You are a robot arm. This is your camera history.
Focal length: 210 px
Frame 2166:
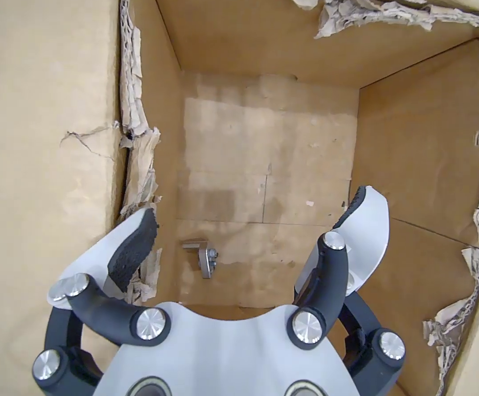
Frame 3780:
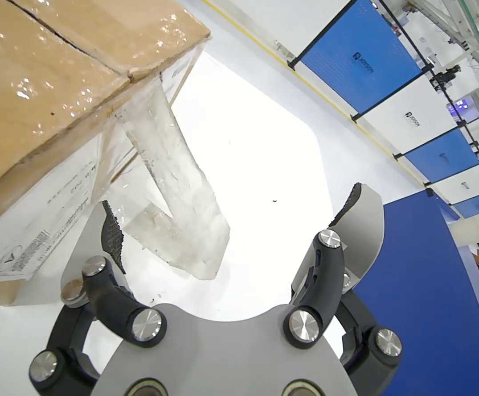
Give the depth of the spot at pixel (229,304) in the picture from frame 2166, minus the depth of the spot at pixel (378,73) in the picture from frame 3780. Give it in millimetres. -2341
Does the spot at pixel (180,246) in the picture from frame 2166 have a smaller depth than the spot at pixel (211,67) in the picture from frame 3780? yes
